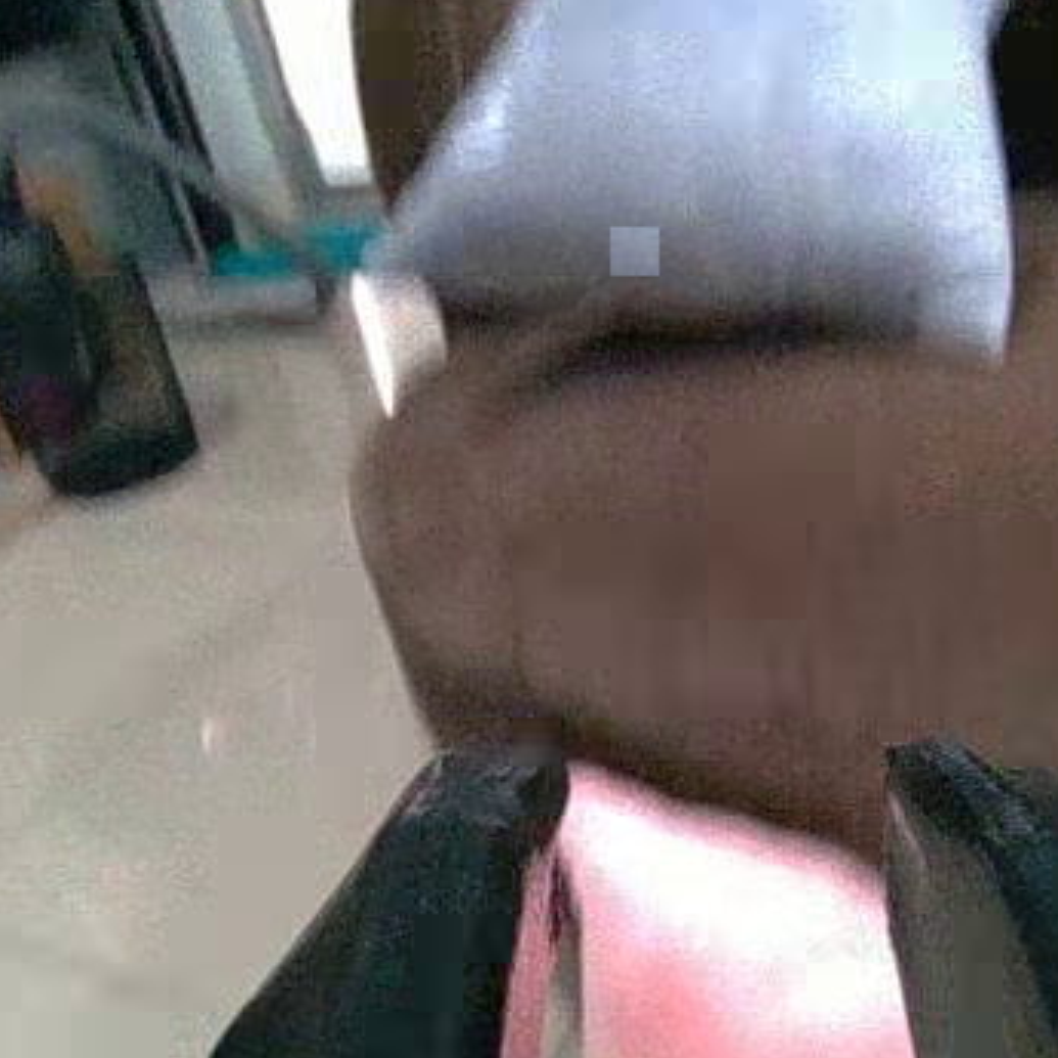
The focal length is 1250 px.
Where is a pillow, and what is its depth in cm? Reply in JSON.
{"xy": [728, 124], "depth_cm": 47.2}
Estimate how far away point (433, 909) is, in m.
0.07
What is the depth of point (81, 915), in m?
0.92
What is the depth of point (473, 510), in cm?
52.2
